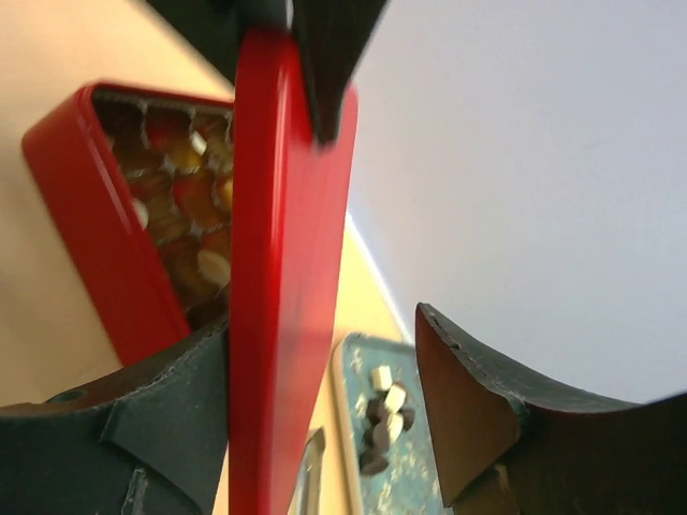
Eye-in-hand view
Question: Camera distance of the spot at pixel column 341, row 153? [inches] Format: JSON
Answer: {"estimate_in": 7.7}

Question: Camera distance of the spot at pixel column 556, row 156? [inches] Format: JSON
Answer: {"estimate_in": 20.6}

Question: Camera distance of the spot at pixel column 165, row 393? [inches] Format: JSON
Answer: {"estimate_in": 3.2}

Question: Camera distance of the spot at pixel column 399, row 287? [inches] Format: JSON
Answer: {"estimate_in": 25.8}

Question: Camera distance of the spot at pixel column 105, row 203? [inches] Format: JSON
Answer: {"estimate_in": 8.3}

